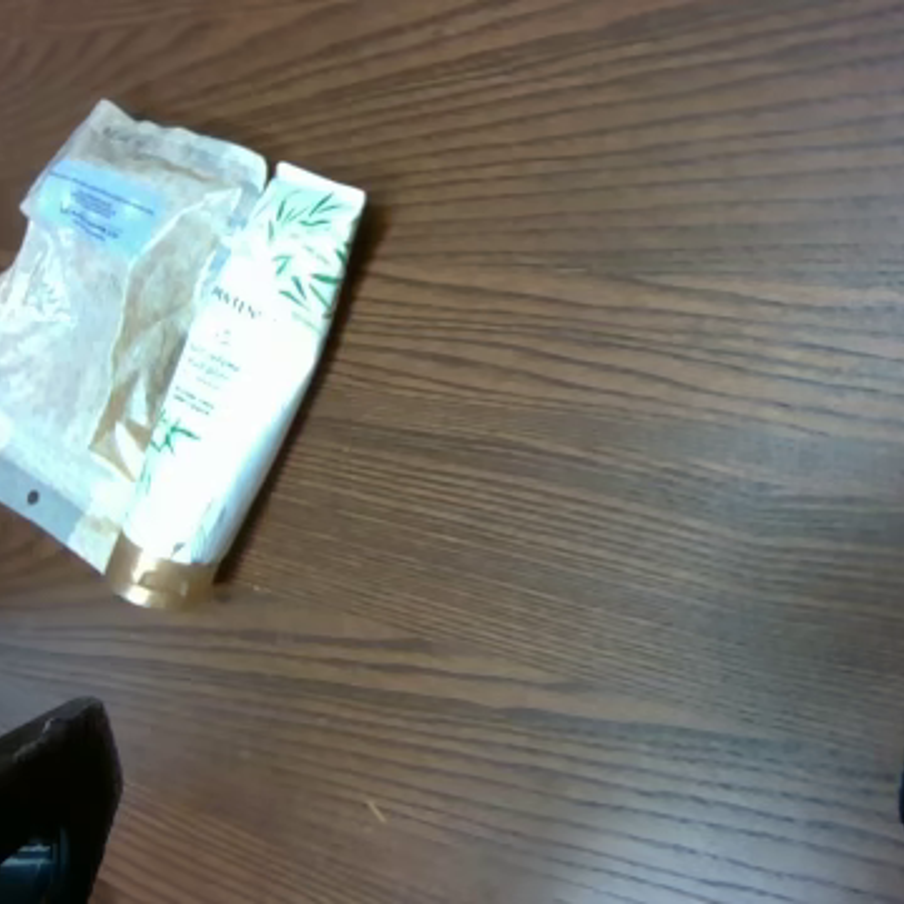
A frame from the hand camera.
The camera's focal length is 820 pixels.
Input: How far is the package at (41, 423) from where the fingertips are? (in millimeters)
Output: 412 millimeters.
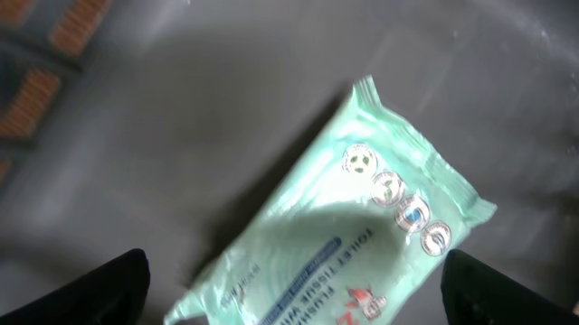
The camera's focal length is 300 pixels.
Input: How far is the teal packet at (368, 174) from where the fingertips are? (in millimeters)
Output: 52 millimeters.
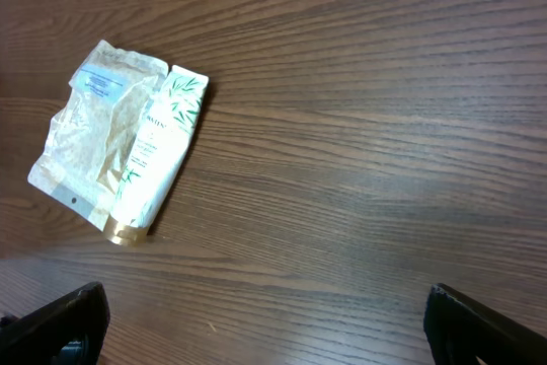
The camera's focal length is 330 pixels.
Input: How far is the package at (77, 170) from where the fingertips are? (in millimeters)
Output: 410 millimeters.
